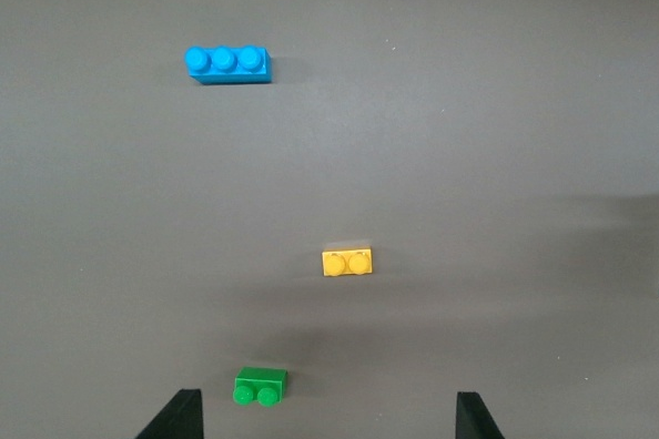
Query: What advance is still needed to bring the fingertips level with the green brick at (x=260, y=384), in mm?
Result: Approx. 385 millimeters.
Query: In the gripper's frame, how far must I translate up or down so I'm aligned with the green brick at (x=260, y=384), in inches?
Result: Down by 6.4 inches.
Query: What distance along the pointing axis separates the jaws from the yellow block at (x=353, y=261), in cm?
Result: Approx. 37.6 centimeters.
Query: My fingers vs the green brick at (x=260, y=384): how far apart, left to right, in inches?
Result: Left by 4.7 inches.
